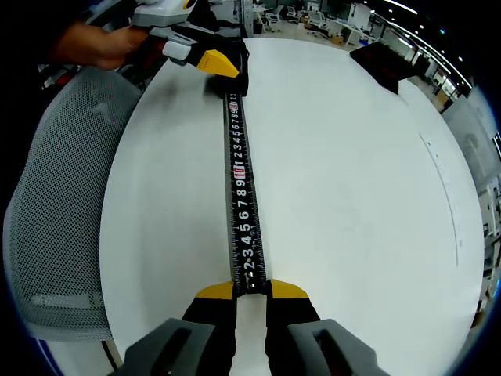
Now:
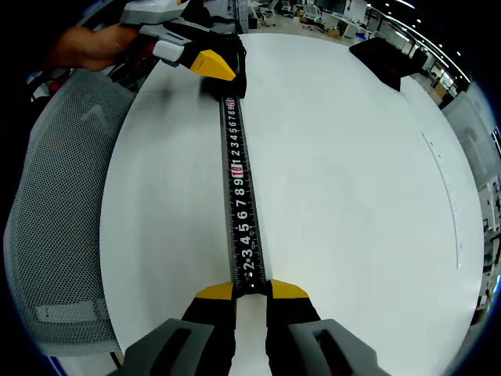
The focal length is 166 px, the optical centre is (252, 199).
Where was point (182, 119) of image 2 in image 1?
[187, 116]
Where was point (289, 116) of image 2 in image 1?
[289, 115]
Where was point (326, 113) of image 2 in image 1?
[326, 114]
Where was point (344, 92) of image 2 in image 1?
[344, 95]
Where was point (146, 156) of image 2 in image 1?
[151, 149]
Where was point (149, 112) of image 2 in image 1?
[155, 108]
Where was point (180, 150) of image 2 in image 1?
[184, 144]
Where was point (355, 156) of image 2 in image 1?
[352, 154]
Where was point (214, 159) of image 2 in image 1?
[216, 153]
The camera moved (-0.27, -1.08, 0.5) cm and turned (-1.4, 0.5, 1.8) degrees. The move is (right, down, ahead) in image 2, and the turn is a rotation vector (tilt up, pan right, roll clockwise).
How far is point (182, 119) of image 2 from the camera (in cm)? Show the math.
Same point in image 1: (187, 116)
Lens distortion: too large to triangulate
Depth by eye ≈ 18.3 cm
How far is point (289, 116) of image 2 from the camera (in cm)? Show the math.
Same point in image 1: (289, 115)
Lens distortion: too large to triangulate
Depth by eye ≈ 17.6 cm
